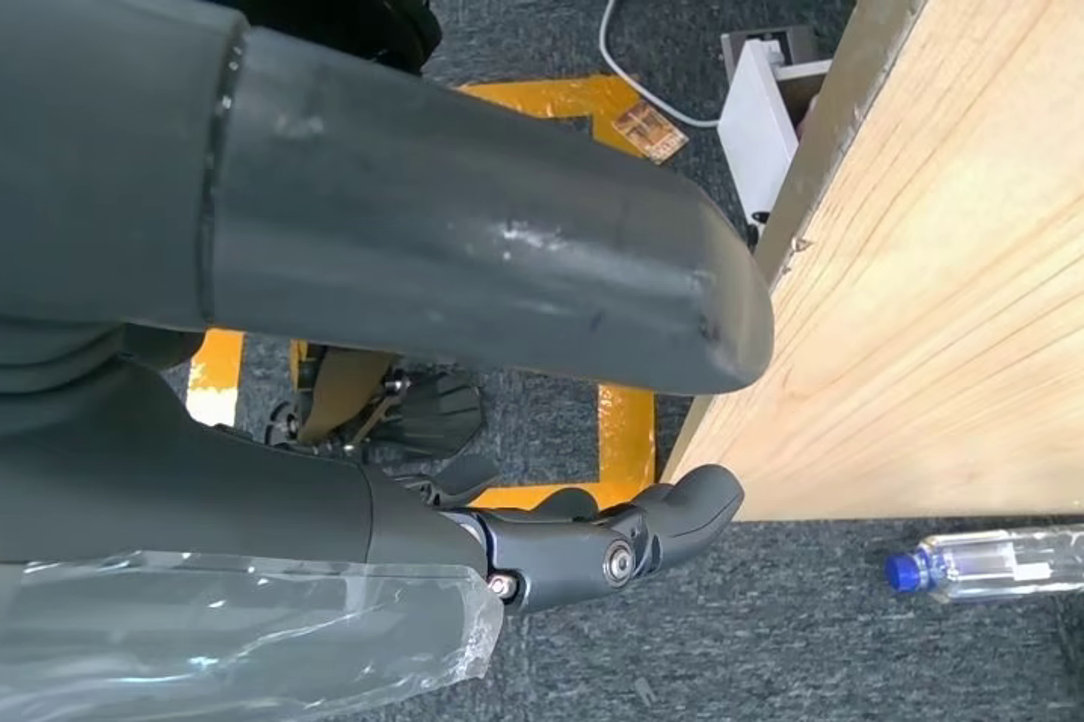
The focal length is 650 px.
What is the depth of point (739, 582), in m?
0.600
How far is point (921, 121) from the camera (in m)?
0.084
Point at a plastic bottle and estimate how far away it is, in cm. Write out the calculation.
Pixel: (1027, 559)
Endpoints: (1021, 527), (1025, 595)
Size in the image = √((1025 - 1021)² + (595 - 527)²) = 68 px
Actual size ≈ 5.7 cm
Depth = focal length · actual size / size in the image = 650 · 5.7 / 68 = 54.5 cm
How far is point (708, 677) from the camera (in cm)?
57.7
